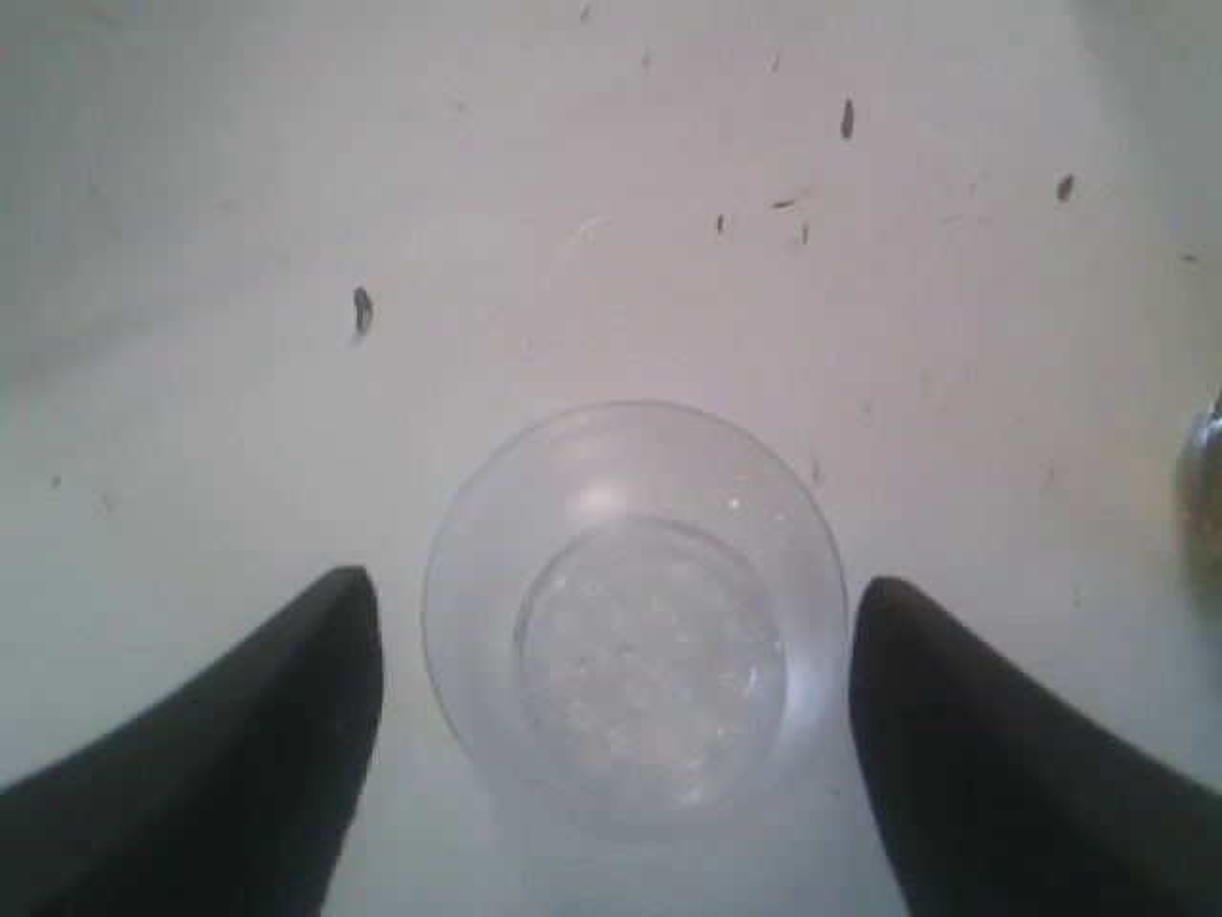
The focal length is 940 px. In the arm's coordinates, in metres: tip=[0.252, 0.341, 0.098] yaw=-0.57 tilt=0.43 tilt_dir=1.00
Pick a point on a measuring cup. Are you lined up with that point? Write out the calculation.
Measuring cup: pixel (632, 614)
Spot straight below the gripper: (607, 597)
Offset right in the image ~ 0.006 m
Offset up in the image ~ -0.003 m
Image right, in the arm's axes = (cos(yaw), sin(yaw)) = (cos(-0.57), sin(-0.57)) = (0.842, -0.540)
Image up, in the arm's axes = (-sin(yaw), cos(yaw)) = (0.540, 0.842)
Move = offset right * image right + offset up * image up = 0.006 * (0.842, -0.540) + (-0.003) * (0.540, 0.842) = (0.003, -0.006) m
Goal = tip + move = (0.252, 0.341) + (0.003, -0.006) = (0.255, 0.335) m
Distance to move = sqrt(0.003**2 + (-0.006)**2) = 0.007 m
Lined up (within 0.02 m)? 0.007 < 0.02, so yes
